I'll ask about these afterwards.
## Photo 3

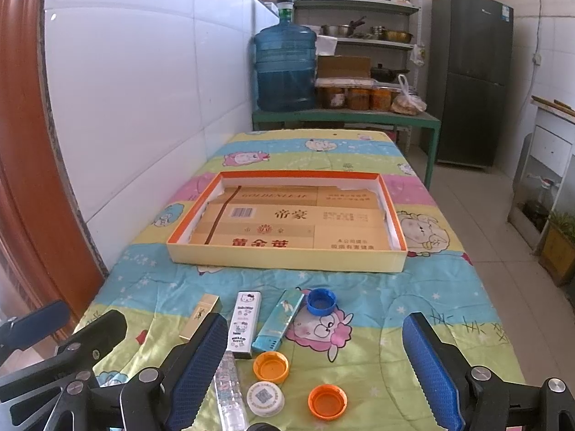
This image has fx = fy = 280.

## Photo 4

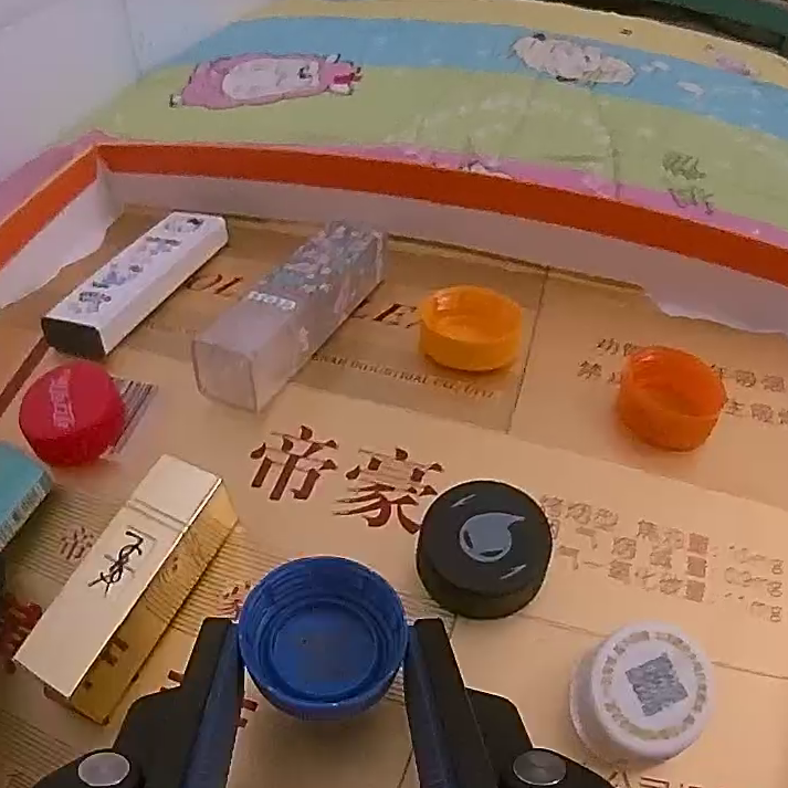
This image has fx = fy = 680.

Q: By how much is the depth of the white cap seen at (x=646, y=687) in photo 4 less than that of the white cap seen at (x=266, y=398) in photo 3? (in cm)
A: 7.9
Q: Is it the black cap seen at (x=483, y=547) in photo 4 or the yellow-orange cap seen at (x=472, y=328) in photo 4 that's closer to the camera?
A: black cap
